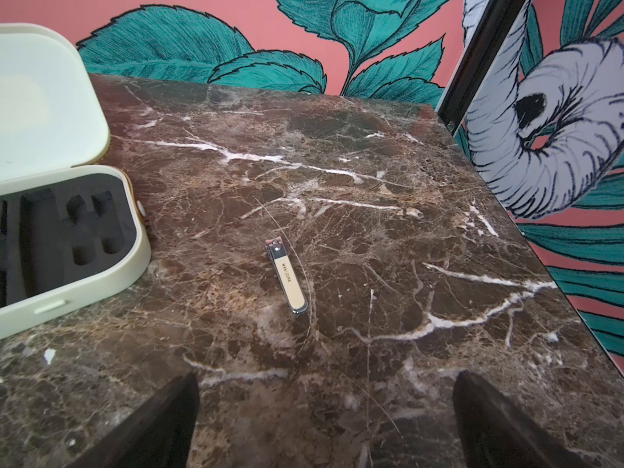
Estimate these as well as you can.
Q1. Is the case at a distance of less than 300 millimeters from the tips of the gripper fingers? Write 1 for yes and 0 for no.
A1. 1

